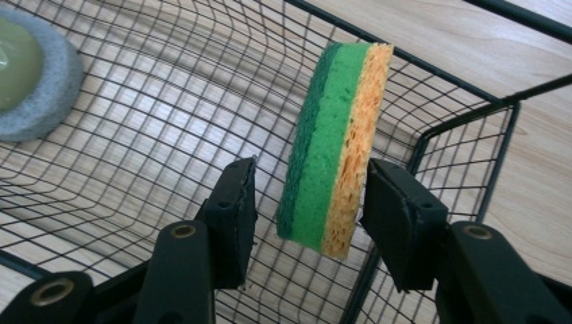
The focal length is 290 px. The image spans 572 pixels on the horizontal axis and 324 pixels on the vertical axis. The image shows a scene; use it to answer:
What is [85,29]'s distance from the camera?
0.20 meters

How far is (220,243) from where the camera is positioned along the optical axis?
2.87 inches

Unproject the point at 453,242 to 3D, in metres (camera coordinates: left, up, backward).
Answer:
(-0.037, -0.018, -0.065)

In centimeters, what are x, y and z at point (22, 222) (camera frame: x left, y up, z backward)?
(16.3, -3.7, -18.0)

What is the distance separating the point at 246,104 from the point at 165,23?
0.08 m

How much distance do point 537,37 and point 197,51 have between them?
0.25 m

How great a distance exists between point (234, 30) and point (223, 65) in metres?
0.03

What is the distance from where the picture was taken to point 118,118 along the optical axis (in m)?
0.19

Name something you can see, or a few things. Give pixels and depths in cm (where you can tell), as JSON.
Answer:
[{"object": "basket", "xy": [466, 122], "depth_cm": 15.5}, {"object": "green-and-orange sponge", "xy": [333, 147]}]

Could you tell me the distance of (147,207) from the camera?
18.5cm

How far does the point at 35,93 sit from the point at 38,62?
18 millimetres

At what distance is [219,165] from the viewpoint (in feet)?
0.63

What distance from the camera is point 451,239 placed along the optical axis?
0.07 meters

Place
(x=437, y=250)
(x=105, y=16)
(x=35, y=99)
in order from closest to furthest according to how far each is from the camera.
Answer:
(x=437, y=250) → (x=35, y=99) → (x=105, y=16)

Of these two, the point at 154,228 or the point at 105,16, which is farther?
the point at 105,16

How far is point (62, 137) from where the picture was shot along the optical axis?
18.9cm

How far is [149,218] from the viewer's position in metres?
0.18

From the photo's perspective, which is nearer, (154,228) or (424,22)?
(154,228)
